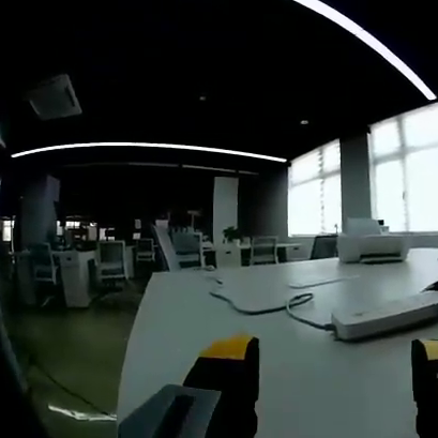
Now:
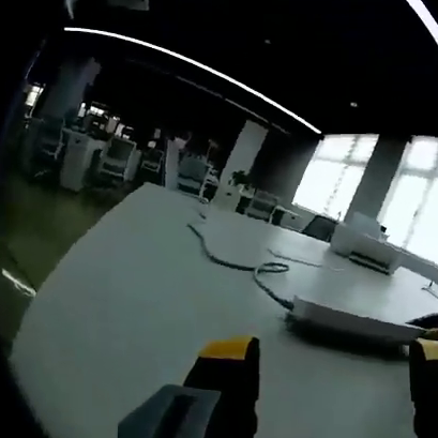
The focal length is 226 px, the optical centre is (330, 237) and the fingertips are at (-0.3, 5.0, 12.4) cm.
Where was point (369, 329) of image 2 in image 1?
[406, 320]
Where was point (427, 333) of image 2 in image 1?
out of view
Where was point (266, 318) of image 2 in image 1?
[317, 346]
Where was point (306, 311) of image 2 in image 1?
[346, 326]
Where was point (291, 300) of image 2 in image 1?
[330, 321]
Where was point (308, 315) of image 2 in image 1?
[349, 329]
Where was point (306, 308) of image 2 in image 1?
[345, 324]
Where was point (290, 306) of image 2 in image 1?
[332, 327]
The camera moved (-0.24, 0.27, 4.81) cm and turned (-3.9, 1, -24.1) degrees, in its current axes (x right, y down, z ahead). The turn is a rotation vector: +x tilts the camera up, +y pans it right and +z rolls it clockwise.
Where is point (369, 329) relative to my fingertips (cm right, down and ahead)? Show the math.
In image 1: (406, 320)
Lens distortion: too large to triangulate
Depth by eye ≈ 27.8 cm
Right of the camera ≈ 5.2 cm
Down from the camera ≈ 12.1 cm
Offset = (right, down, depth) - fingertips = (5.2, 12.1, 27.8) - (-0.3, 5.0, 12.4) = (5.5, 7.1, 15.4) cm
Is that point where the fingertips would close? no
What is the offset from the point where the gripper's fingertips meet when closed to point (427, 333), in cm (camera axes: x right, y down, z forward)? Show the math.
In image 1: out of view, so can't triangulate
Depth by eye ≈ 31.5 cm
Right of the camera ≈ 15.7 cm
Down from the camera ≈ 15.4 cm
Offset = (right, down, depth) - fingertips = (15.7, 15.4, 31.5) - (-0.3, 5.0, 12.4) = (16.0, 10.4, 19.1) cm
Is that point where the fingertips would close? no
